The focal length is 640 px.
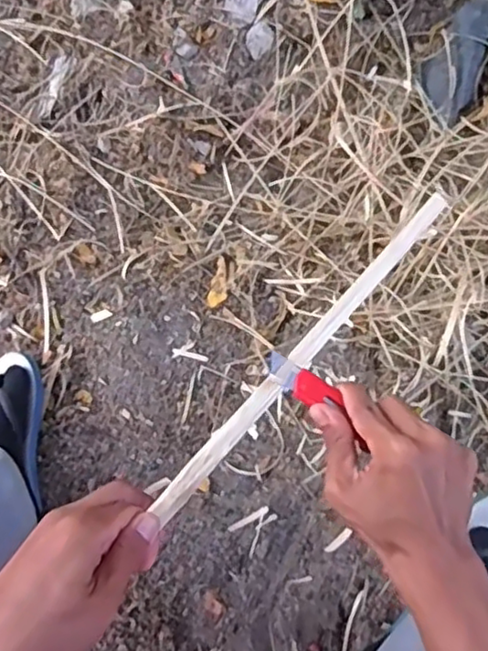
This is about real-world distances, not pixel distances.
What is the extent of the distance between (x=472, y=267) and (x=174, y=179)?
442mm

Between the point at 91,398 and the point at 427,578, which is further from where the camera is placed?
the point at 91,398

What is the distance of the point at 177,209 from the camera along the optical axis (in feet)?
3.07

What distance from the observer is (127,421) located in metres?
0.84

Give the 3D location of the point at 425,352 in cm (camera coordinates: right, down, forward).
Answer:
(22.4, 3.3, 79.1)

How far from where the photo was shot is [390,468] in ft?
1.34

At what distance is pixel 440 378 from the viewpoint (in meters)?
0.82

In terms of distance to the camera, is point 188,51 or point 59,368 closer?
point 59,368

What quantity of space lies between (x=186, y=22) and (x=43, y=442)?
0.65 metres

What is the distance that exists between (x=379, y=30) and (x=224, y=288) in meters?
0.45

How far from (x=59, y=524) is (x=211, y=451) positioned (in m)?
0.11

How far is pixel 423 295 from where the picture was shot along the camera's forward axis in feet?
2.86

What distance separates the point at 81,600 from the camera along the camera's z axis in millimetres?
363

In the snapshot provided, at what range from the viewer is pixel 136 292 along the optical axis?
897 mm

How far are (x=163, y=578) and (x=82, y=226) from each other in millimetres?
489

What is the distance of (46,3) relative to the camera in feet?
3.37

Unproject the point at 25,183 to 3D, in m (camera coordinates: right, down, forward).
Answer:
(-0.322, -0.209, 0.939)

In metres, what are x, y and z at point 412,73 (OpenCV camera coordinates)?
(0.251, -0.374, 0.939)

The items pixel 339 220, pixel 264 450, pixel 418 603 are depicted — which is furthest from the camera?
pixel 339 220

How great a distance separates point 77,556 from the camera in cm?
36.7

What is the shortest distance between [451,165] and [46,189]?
0.58m

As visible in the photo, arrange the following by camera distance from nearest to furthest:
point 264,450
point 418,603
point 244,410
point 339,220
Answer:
1. point 418,603
2. point 244,410
3. point 264,450
4. point 339,220
